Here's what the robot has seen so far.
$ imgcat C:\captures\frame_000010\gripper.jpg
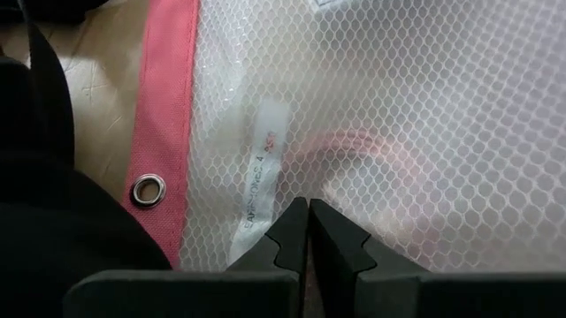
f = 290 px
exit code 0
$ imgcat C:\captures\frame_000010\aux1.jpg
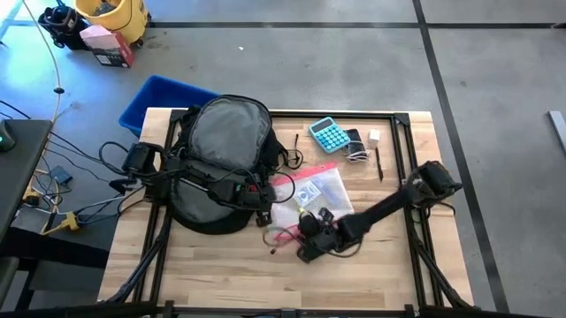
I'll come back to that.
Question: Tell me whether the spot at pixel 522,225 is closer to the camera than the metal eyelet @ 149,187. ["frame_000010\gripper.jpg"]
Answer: Yes.

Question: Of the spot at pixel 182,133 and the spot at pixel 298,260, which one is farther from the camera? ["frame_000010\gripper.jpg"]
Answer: The spot at pixel 182,133.

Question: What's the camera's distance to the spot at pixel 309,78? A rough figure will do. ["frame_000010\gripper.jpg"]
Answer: 0.12 metres.

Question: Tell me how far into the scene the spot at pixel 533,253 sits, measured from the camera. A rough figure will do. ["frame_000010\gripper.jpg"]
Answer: 0.09 metres.

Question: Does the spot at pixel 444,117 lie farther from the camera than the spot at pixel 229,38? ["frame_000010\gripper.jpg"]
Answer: No.

